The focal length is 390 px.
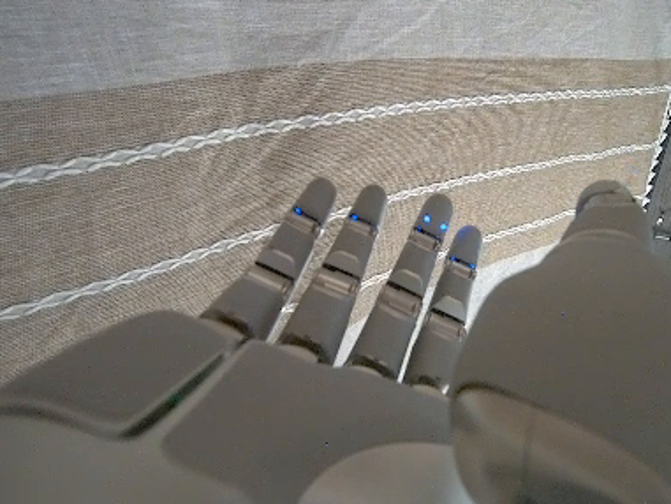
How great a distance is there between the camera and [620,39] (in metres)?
0.645

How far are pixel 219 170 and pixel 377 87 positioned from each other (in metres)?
0.205

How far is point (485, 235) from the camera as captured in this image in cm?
65.5

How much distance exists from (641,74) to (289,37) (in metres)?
0.723

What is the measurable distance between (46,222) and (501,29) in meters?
0.572

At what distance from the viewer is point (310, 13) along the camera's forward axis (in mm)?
439

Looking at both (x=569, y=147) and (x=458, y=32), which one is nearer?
(x=458, y=32)

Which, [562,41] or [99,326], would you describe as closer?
[99,326]

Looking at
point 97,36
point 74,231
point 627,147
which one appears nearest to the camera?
point 97,36

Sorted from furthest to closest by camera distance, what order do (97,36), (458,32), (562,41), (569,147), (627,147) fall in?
1. (627,147)
2. (569,147)
3. (562,41)
4. (458,32)
5. (97,36)

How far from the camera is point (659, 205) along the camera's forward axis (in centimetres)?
157.6

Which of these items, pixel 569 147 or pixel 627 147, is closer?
pixel 569 147

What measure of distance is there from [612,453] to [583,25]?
2.552ft

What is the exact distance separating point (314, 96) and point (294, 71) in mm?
30

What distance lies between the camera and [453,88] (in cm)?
53.6

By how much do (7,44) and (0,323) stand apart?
0.729 ft

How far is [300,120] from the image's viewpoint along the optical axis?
1.544ft

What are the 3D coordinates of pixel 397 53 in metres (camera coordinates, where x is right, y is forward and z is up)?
(0.079, 0.487, 0.224)

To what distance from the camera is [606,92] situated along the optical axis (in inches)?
26.42

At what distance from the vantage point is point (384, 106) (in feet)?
1.646

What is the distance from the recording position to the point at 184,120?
433 millimetres

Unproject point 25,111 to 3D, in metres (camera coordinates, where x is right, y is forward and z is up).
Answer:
(-0.243, 0.388, 0.103)

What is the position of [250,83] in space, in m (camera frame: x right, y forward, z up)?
(-0.081, 0.445, 0.160)
